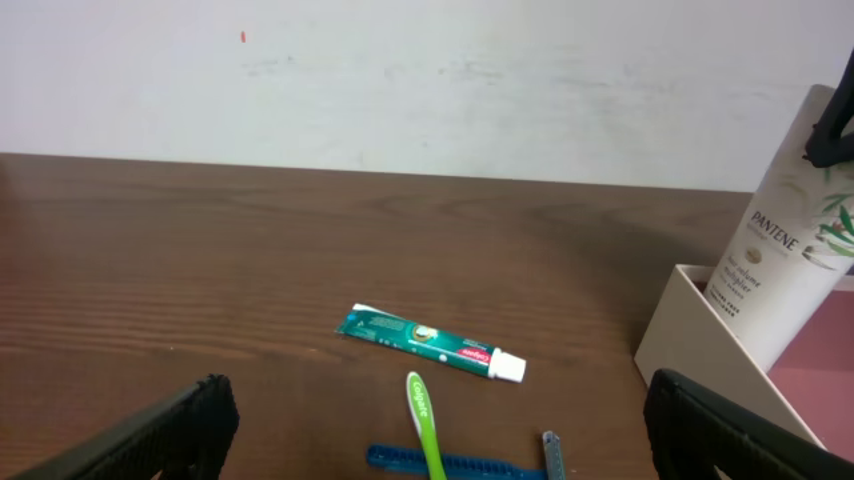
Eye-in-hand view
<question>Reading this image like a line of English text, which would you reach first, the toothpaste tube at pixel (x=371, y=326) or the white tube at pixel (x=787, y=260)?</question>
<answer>The toothpaste tube</answer>
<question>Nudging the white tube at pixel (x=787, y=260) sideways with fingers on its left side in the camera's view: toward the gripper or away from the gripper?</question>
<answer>Away from the gripper</answer>
